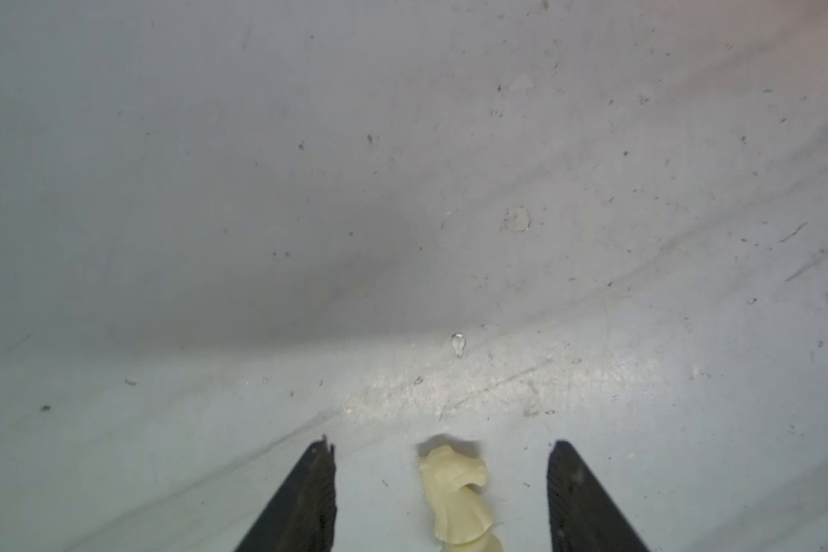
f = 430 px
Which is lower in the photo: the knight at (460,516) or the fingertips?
The knight at (460,516).

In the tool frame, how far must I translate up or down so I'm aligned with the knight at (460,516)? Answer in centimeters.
Down 7.3 cm.

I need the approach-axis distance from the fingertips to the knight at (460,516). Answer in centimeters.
Around 3.0 cm.

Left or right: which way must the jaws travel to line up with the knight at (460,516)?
Right.

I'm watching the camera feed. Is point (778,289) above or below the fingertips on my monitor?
Above.

